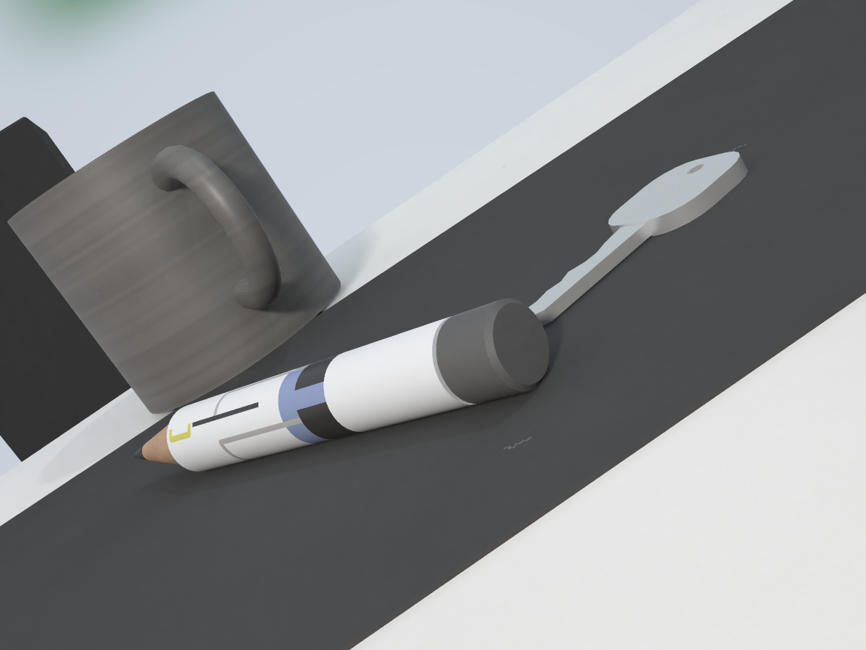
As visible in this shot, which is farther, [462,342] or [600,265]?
[600,265]

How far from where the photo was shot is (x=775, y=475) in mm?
110

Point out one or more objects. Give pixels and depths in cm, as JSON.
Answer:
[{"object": "key", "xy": [647, 220], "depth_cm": 20.3}]

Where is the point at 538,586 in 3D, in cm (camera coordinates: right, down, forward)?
(1.2, 3.1, 11.8)

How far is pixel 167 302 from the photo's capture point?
1.019 ft

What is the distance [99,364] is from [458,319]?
72.86 inches

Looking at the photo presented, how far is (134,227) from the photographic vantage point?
0.304m

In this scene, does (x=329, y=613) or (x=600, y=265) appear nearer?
(x=329, y=613)

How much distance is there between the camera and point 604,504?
12.5 cm

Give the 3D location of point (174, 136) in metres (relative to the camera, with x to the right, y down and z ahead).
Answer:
(-0.080, -0.058, 0.308)

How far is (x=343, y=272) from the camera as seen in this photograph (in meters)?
0.377

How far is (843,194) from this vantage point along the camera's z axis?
16.7 centimetres

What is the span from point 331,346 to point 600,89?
0.636 feet

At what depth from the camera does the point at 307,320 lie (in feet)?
1.073

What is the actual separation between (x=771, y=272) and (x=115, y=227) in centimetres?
21.1

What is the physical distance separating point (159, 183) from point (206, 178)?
0.031m

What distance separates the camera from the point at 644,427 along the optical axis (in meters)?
0.135

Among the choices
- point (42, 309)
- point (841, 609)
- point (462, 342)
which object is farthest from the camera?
point (42, 309)
